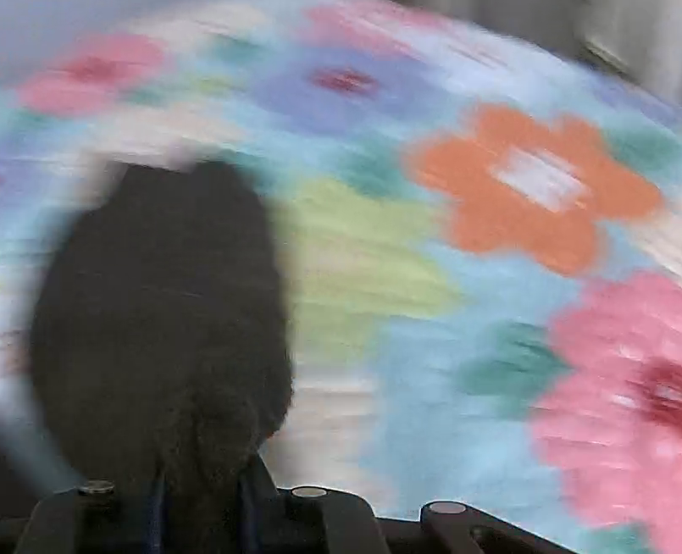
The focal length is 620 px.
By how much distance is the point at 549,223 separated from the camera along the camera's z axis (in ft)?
1.263

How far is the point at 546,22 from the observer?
45.59 inches

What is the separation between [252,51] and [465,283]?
353 millimetres

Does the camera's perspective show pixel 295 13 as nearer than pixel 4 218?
No

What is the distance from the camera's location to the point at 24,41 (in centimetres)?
92.8

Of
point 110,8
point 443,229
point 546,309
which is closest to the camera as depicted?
point 546,309

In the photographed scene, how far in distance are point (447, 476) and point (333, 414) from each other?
0.204 feet

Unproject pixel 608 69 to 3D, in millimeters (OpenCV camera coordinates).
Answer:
(362, -270, 749)

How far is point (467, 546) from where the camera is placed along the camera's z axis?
80mm

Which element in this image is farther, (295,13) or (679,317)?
(295,13)

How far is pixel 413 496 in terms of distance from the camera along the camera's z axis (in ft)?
0.850

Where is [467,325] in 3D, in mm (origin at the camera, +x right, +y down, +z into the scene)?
(67, 25, 328)

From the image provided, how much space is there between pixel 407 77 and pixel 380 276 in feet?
0.789

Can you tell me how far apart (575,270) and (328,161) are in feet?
0.610

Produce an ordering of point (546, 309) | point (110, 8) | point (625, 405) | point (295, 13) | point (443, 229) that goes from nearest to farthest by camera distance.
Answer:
point (625, 405)
point (546, 309)
point (443, 229)
point (295, 13)
point (110, 8)

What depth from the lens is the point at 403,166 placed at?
432mm

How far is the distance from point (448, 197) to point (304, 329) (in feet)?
0.464

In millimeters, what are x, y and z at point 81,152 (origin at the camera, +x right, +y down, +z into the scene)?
(-206, -104, 476)

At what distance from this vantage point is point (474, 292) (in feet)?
1.133

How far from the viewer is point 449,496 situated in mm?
258

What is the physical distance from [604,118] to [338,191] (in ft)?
0.791

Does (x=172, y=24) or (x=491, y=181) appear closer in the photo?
(x=491, y=181)

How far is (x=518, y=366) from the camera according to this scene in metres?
0.306
